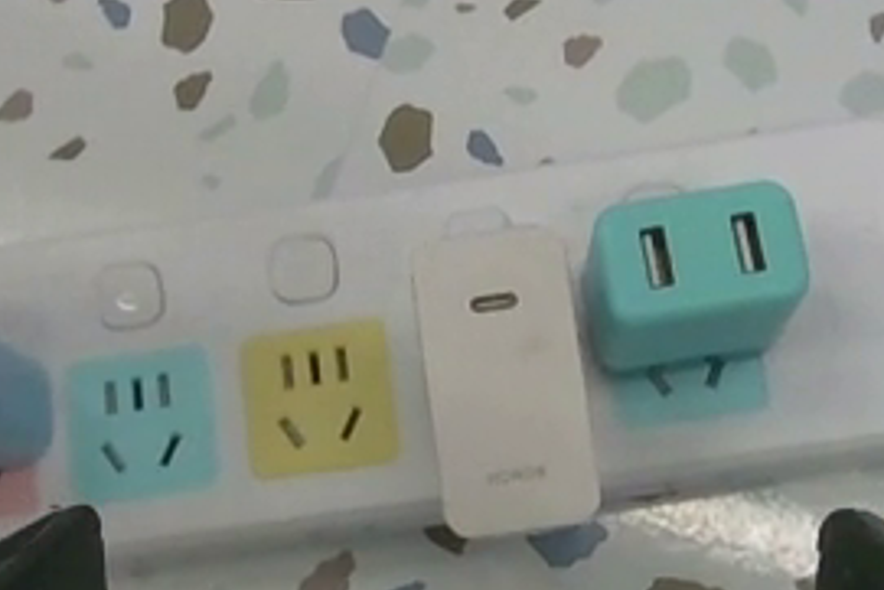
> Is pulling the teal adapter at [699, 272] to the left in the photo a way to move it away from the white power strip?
yes
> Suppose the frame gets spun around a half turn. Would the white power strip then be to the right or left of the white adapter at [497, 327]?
left
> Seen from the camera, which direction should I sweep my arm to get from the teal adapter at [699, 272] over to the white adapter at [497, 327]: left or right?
left
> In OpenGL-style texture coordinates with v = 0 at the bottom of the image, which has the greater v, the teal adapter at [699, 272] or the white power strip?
the teal adapter
